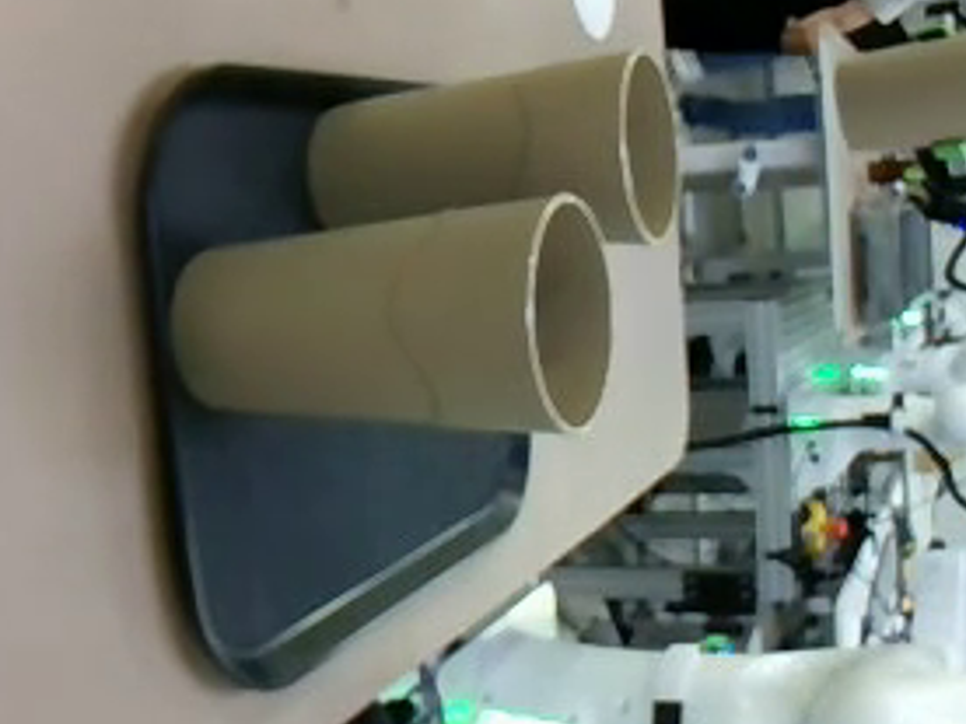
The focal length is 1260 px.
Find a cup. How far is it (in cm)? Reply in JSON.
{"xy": [586, 131], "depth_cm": 51.7}
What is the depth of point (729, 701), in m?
1.01
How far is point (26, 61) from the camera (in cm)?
40.7
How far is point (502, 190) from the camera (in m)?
0.54
